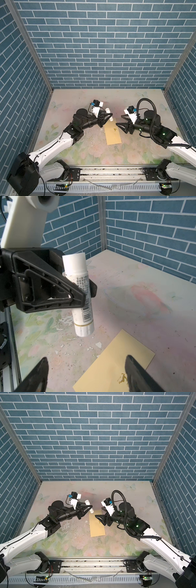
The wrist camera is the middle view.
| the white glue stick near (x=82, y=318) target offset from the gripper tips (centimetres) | left by 0.1, then up by 1.6, then forward by 3.6 |
